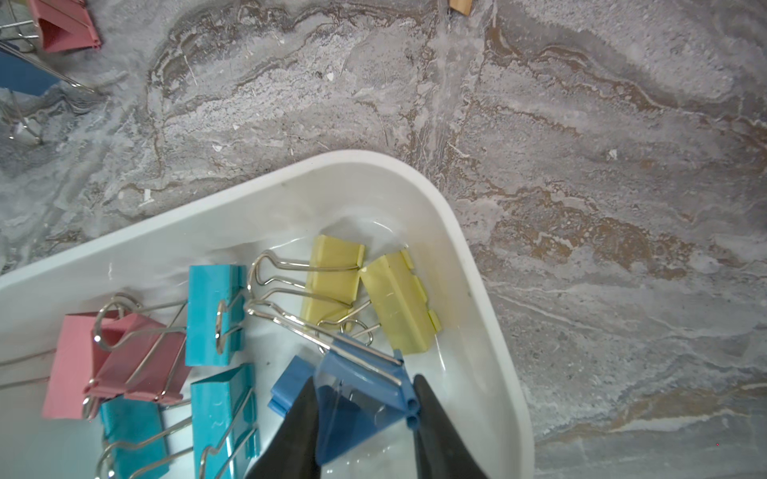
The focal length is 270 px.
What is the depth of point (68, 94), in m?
0.211
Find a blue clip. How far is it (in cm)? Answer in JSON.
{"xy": [214, 316], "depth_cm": 14.9}
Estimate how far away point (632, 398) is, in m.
0.162
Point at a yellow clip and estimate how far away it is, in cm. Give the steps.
Pixel: (411, 326)
Opposite edges: (377, 315), (425, 293)
Size in the image = sqrt((425 - 377)^2 + (315 - 293)^2) = 53 px
Physical size: about 3.2 cm
Depth = focal length * physical size / size in the image = 270 * 3.2 / 53 = 16.3 cm
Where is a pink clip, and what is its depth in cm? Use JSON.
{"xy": [155, 384], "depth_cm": 14.7}
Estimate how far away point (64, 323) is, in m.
0.150
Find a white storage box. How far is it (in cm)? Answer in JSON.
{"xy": [352, 195], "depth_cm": 15.0}
